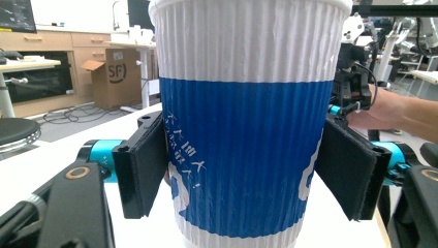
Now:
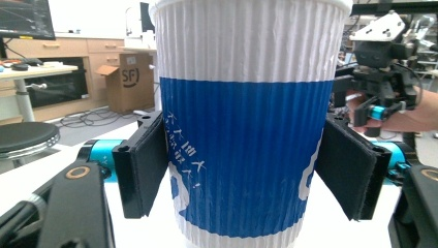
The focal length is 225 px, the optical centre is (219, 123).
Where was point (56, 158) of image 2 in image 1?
[31, 155]
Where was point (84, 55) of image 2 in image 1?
[68, 49]
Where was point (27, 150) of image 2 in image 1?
[5, 147]
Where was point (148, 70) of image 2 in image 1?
[135, 66]
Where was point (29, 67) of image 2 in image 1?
[8, 61]
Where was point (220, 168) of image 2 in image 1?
moved
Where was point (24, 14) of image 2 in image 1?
[3, 6]
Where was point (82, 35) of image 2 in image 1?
[66, 29]
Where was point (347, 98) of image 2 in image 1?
hidden
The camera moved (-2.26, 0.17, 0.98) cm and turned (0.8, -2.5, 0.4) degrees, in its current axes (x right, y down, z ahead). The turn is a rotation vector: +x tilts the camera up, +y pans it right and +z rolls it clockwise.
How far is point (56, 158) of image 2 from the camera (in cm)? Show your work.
Match in image 1: (31, 155)
Lens distortion: small
Corrected for the turn = (31, 155) rotated by (-0.8, 2.5, -0.4) degrees = (47, 158)
Disparity in x = 47 - 56 = -9 px, too small to triangulate
Depth: about 38.0 cm
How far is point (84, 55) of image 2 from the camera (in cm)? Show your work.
Match in image 1: (68, 49)
Lens distortion: small
Corrected for the turn = (68, 49) rotated by (-0.8, 2.5, -0.4) degrees = (82, 55)
Disparity in x = 82 - 84 = -2 px, too small to triangulate
Depth: about 241.9 cm
